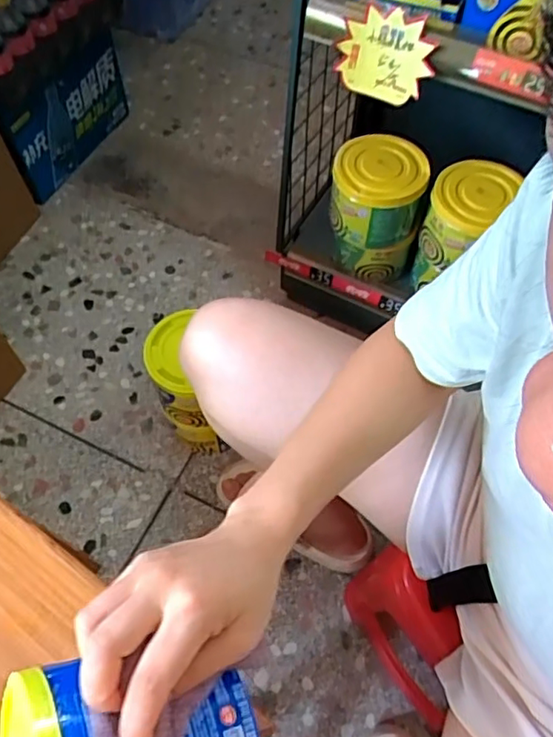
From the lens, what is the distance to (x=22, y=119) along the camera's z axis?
113.1cm

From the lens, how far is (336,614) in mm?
868

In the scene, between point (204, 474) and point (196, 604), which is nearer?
point (196, 604)

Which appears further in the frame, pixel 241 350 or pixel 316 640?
pixel 316 640

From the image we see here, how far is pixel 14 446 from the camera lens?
996 mm

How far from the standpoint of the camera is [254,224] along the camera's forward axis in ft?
4.174

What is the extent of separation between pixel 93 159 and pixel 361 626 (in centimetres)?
113.2

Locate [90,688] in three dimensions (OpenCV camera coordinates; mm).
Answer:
(-92, 157, 290)

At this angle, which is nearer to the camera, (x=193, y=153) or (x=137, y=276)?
(x=137, y=276)

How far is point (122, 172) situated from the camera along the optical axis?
4.488 feet

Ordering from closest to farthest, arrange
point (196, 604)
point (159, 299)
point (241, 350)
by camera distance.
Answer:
point (196, 604) < point (241, 350) < point (159, 299)

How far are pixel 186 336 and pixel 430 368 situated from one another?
0.256 metres

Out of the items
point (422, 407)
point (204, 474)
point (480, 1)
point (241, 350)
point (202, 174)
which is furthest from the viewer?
point (202, 174)

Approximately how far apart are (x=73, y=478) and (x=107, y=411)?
0.423ft

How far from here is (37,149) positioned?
3.946 feet

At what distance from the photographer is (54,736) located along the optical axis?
0.316 metres

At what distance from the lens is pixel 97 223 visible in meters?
1.268

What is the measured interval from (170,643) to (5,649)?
24.8 cm

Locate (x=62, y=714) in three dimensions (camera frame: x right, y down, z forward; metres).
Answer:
(-0.116, 0.188, 0.320)

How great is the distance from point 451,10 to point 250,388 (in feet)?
1.600

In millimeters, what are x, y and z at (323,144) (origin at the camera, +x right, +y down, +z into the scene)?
(80, -381, 1002)

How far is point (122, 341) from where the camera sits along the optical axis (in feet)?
3.639

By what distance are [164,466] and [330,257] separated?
455 mm
